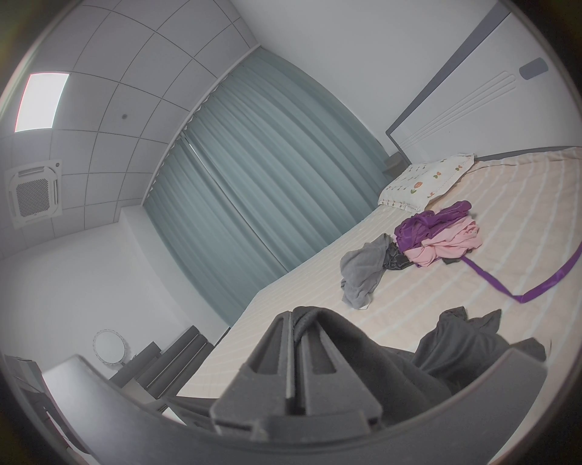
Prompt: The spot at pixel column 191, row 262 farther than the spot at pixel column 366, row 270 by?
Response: 1.76 meters

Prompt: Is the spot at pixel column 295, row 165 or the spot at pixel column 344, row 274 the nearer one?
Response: the spot at pixel column 344, row 274

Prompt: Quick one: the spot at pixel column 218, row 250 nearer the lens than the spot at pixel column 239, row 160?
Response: nope

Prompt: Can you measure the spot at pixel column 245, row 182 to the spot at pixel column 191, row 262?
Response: 1.60 meters

